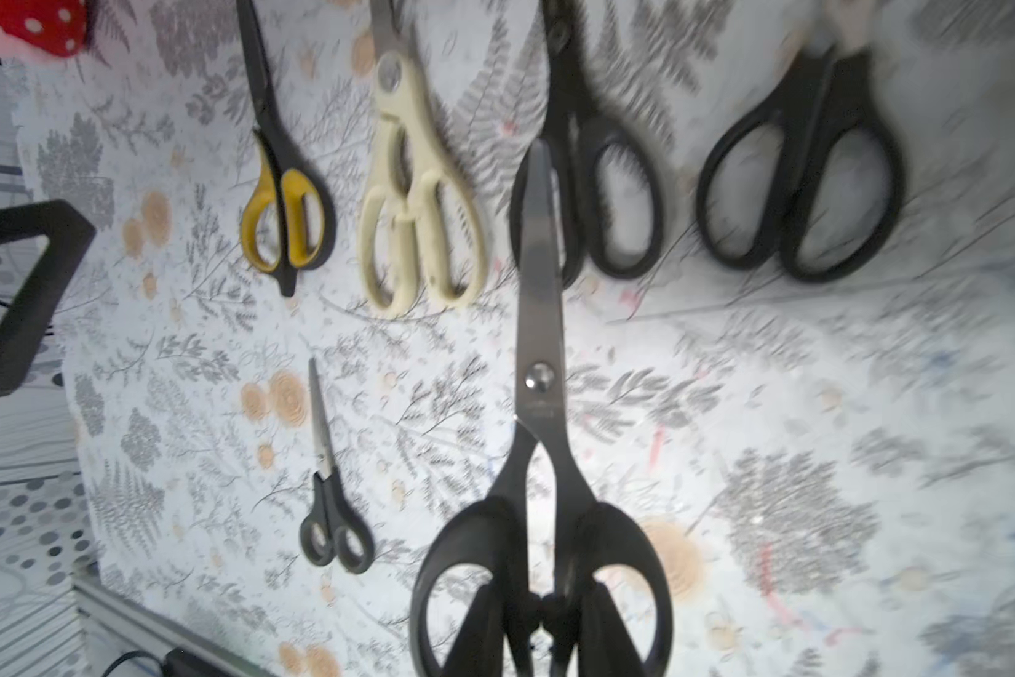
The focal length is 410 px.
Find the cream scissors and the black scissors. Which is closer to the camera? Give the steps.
Cream scissors: pixel (401, 96), depth ≈ 20.8 cm
Black scissors: pixel (819, 103), depth ≈ 14.6 cm
Comparison: 14.6 < 20.8
Closer to the camera: black scissors
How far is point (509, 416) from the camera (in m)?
0.224
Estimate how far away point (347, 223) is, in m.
0.250
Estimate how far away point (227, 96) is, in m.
0.275
